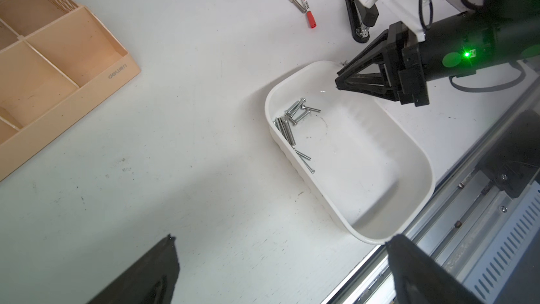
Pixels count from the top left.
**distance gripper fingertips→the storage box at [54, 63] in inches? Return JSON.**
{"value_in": 16.8}

